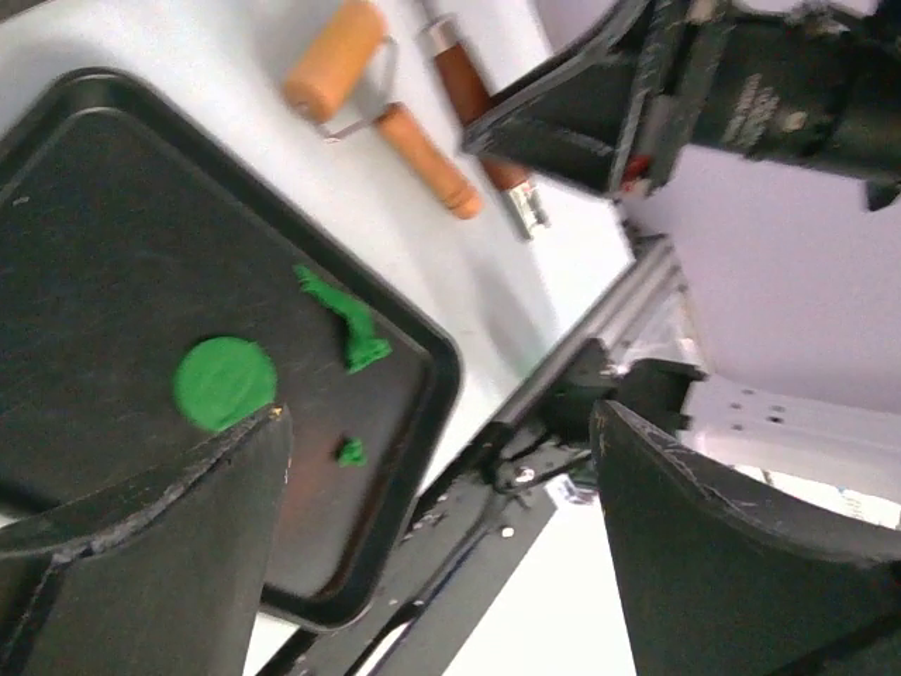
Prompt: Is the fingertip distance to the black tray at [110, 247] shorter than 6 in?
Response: No

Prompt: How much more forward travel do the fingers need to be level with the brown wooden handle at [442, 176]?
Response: Roughly 34.3 cm.

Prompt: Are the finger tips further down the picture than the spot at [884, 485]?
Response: No.

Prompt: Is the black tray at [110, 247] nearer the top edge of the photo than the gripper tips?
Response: Yes.

